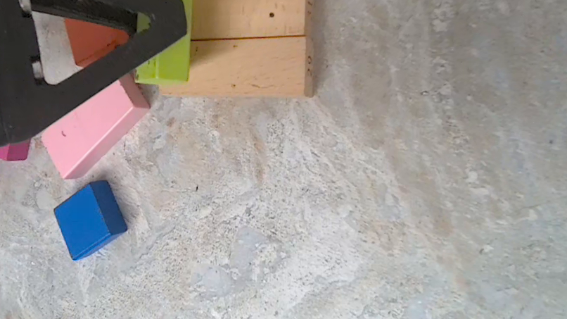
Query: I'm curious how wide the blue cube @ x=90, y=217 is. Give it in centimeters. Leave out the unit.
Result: 3.3
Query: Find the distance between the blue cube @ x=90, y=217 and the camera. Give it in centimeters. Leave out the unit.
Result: 25.0
